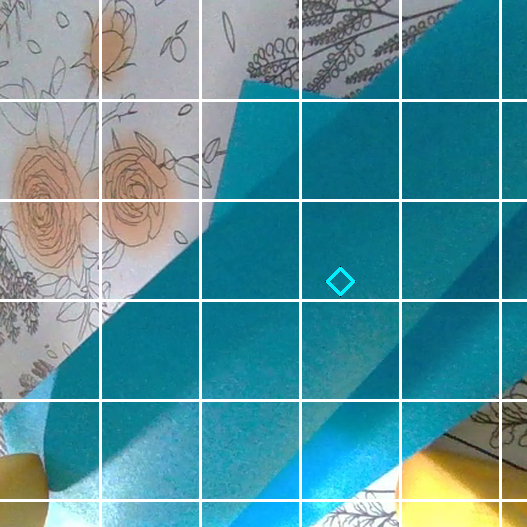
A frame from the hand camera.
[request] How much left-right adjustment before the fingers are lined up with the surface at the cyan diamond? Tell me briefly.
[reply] From here, 0.017 m right.
